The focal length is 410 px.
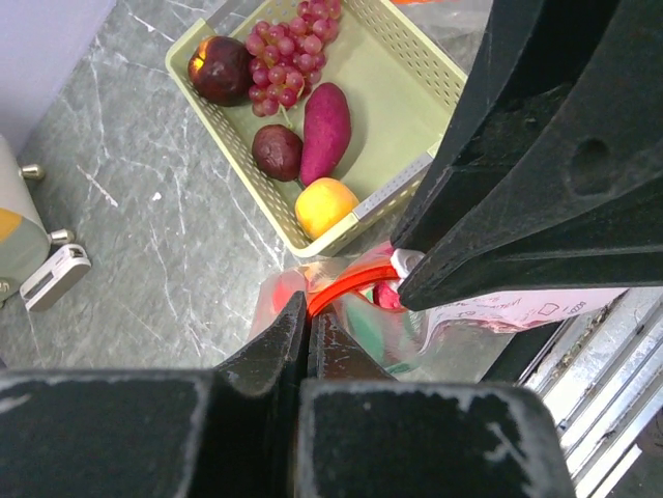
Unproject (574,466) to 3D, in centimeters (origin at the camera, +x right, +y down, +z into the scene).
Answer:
(20.7, 18.2, 34.1)

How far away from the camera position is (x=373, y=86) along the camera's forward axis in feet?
1.468

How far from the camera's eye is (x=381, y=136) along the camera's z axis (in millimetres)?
436

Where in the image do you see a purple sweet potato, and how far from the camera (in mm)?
(326, 131), 412 mm

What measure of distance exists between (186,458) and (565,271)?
0.106 m

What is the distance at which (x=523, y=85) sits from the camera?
80mm

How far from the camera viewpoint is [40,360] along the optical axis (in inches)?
21.48

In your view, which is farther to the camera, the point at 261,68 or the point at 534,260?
the point at 261,68

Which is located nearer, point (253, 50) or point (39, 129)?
point (253, 50)

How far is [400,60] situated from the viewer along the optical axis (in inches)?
16.96

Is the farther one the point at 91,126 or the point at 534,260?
the point at 91,126

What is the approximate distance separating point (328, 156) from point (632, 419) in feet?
1.169

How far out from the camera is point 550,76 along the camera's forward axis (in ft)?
0.259

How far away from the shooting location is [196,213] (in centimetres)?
50.1

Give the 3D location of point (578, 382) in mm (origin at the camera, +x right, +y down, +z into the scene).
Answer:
(216, 113, 349)

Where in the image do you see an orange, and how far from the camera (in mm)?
(324, 205), 384 mm

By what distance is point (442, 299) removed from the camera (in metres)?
0.123

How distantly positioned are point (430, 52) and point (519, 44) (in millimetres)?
315

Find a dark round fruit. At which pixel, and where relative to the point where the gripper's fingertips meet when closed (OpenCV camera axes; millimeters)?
(277, 151), offset (-57, -122, 272)

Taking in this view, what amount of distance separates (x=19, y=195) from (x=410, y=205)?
54.0 cm

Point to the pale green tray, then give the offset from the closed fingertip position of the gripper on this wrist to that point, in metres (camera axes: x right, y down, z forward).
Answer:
(212, 119), offset (-0.127, -0.160, 0.283)
